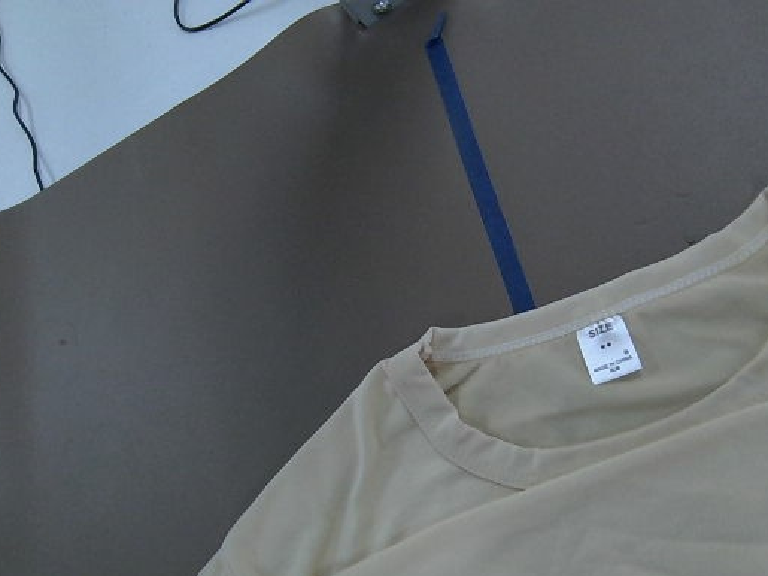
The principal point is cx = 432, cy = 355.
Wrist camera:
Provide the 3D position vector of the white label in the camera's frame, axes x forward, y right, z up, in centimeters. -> 28.9, 7.3, 0.3
